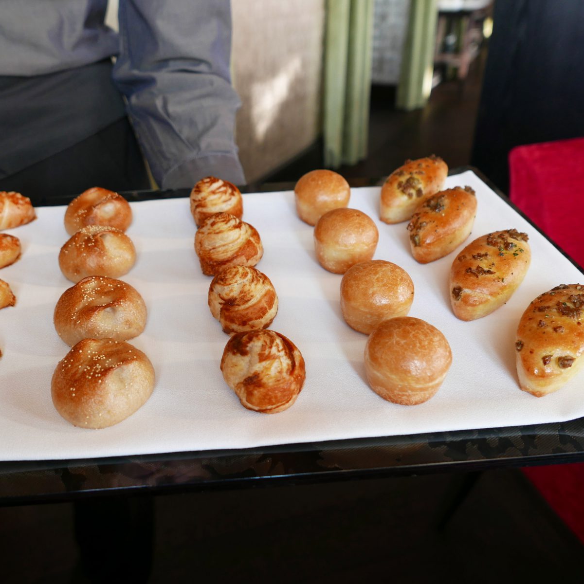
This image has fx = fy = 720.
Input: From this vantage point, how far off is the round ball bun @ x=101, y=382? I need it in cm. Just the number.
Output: 39.6
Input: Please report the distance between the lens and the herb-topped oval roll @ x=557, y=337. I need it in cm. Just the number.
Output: 40.7
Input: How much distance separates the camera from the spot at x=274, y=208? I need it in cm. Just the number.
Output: 59.4
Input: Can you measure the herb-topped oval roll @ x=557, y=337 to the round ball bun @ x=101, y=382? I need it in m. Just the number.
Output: 0.258
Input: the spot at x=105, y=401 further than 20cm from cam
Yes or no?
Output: Yes.
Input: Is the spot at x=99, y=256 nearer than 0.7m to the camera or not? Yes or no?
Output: Yes.
